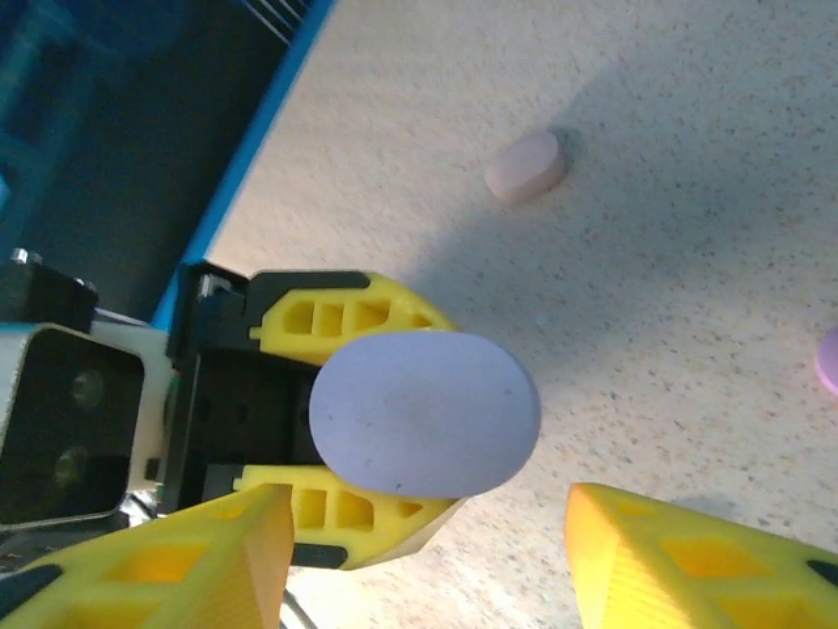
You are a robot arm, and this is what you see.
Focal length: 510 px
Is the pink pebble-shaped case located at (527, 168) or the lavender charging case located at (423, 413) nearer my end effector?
The lavender charging case is the nearer one.
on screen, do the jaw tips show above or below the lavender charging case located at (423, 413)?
In the photo, the jaw tips are below the lavender charging case located at (423, 413).
